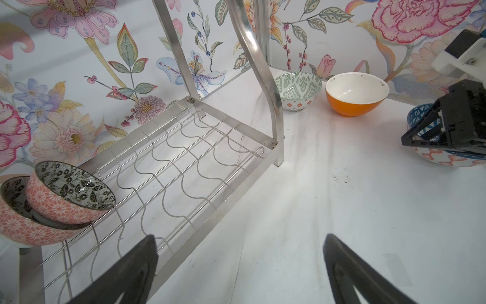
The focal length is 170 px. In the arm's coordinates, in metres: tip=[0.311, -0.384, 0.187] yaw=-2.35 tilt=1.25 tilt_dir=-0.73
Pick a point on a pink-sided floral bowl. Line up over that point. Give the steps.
Pink-sided floral bowl: pixel (38, 229)
Spot straight below the gripper: (262, 291)
Offset right in the image ~ -0.278 m
Offset up in the image ~ 0.055 m
Image right, in the arm's axes = (cos(yaw), sin(yaw)) = (cos(-2.35), sin(-2.35)) = (-0.703, -0.711)
Image up, in the arm's axes = (-sin(yaw), cos(yaw)) = (0.711, -0.703)
Move = offset right * image right + offset up * image up = -0.278 * (-0.703, -0.711) + 0.055 * (0.711, -0.703) = (0.235, 0.159) m
New position = tip + move = (0.311, -0.384) + (0.235, 0.159) = (0.546, -0.225) m
Length of the move = sqrt(0.235**2 + 0.159**2) = 0.284 m
Lined up already (within 0.02 m)? 0.284 >= 0.02, so no
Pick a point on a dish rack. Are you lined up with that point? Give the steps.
Dish rack: pixel (179, 170)
Spot straight below the gripper: (262, 291)
Offset right in the image ~ -0.158 m
Offset up in the image ~ 0.194 m
Image right, in the arm's axes = (cos(yaw), sin(yaw)) = (cos(-2.35), sin(-2.35)) = (-0.703, -0.711)
Image up, in the arm's axes = (-sin(yaw), cos(yaw)) = (0.711, -0.703)
Move = offset right * image right + offset up * image up = -0.158 * (-0.703, -0.711) + 0.194 * (0.711, -0.703) = (0.249, -0.024) m
New position = tip + move = (0.311, -0.384) + (0.249, -0.024) = (0.560, -0.408) m
Length of the move = sqrt(0.249**2 + (-0.024)**2) = 0.250 m
Lined up (within 0.02 m)? 0.250 >= 0.02, so no
